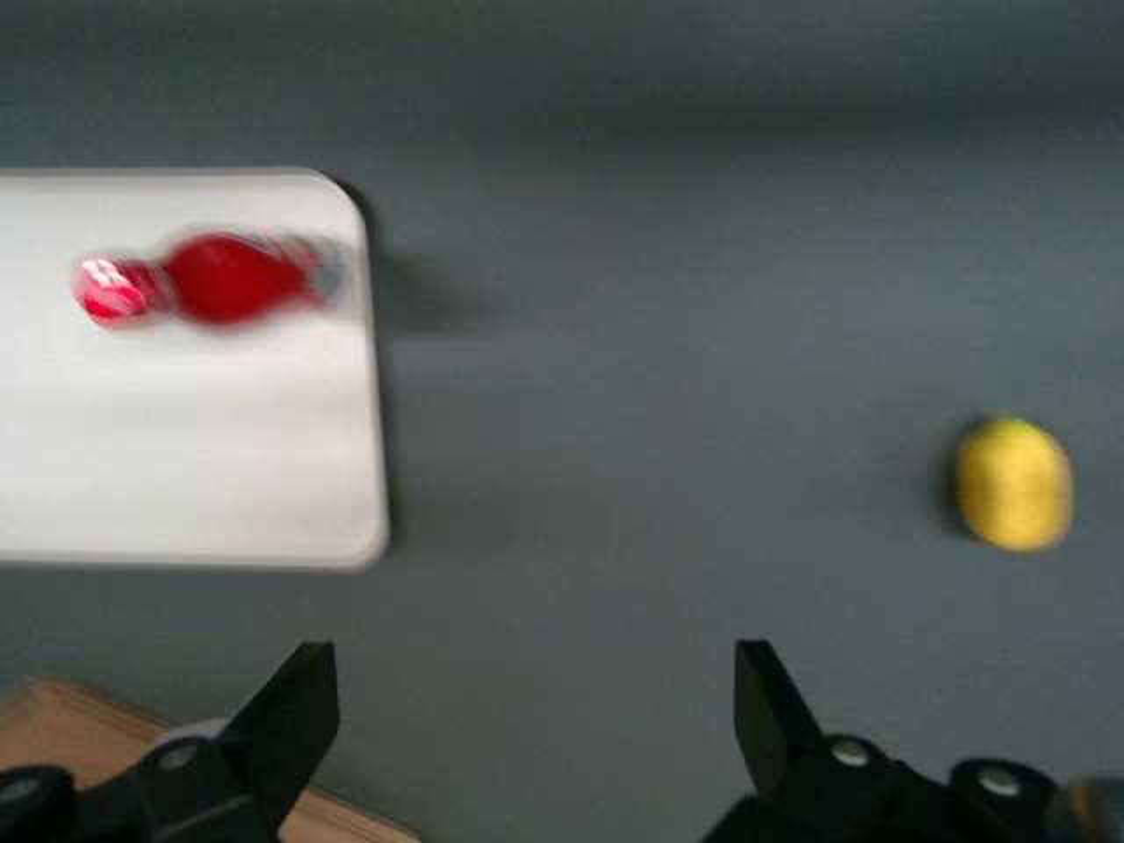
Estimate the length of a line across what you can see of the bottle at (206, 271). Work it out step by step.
True span ≈ 4.2 cm
Edges: (206, 234), (208, 324)
Span in the image = √((208 - 206)² + (324 - 234)²) = 90 px
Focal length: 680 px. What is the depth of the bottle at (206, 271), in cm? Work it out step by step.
Distance = focal length · true span / span in the image = 680 · 4.2 / 90 = 31.7 cm
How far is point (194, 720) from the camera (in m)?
0.531
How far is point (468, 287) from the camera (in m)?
0.436
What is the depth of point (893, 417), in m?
0.450
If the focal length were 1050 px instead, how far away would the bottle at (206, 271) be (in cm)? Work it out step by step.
Distance = focal length · true span / span in the image = 1050 · 4.2 / 90 = 49.0 cm
